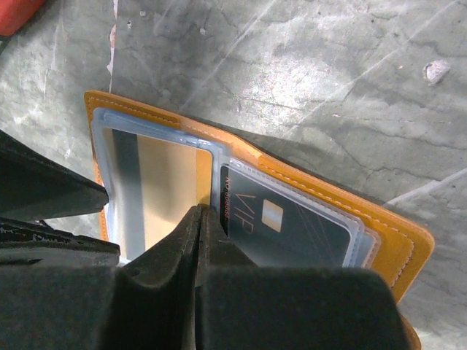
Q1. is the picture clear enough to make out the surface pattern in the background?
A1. yes, it's sharp enough to see the streaks and speckles on the grey surface.

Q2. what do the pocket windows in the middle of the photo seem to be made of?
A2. they look like clear, shiny plastic.

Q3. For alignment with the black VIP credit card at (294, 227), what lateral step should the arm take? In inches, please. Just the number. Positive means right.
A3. 1.4

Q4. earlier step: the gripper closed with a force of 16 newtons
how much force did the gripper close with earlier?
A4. it closed with 16 newtons of force.

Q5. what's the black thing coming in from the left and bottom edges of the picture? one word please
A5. gripper

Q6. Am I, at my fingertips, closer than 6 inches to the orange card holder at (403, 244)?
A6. Yes

